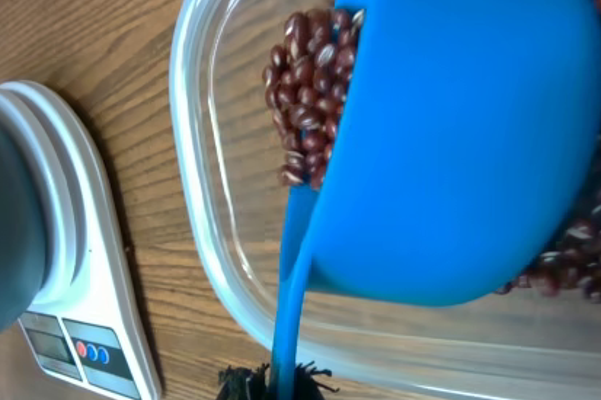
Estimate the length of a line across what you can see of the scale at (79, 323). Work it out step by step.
True size ≈ 21.7 cm
Edges: (21, 82), (99, 393)
Apparent size = √((99 − 21)² + (393 − 82)²) = 321 px
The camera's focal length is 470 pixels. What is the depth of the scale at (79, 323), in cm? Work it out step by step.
Depth = focal length × true size ÷ apparent size = 470 × 21.7 ÷ 321 = 31.8 cm
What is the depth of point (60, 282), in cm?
28.7
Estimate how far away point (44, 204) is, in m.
0.266
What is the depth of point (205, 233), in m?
0.142
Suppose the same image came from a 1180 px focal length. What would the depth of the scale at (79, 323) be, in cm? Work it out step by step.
Depth = focal length × true size ÷ apparent size = 1180 × 21.7 ÷ 321 = 79.8 cm
